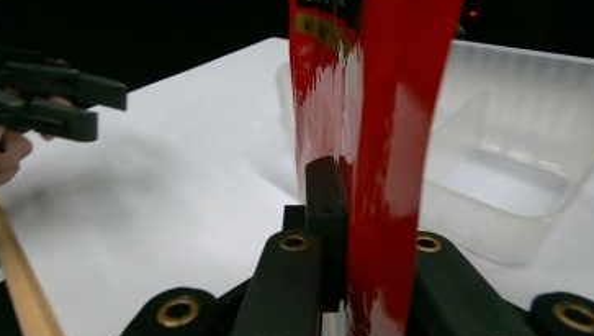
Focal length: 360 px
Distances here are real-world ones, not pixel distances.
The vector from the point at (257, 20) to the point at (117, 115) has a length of 1094 mm.
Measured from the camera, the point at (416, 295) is 63 mm away.
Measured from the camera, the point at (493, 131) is 315 mm away.
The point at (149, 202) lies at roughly 328 mm from the camera.
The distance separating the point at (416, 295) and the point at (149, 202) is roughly 307 mm.
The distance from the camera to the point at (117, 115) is 495 mm.
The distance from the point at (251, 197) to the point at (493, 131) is 226 mm.
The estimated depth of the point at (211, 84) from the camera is 548 mm.
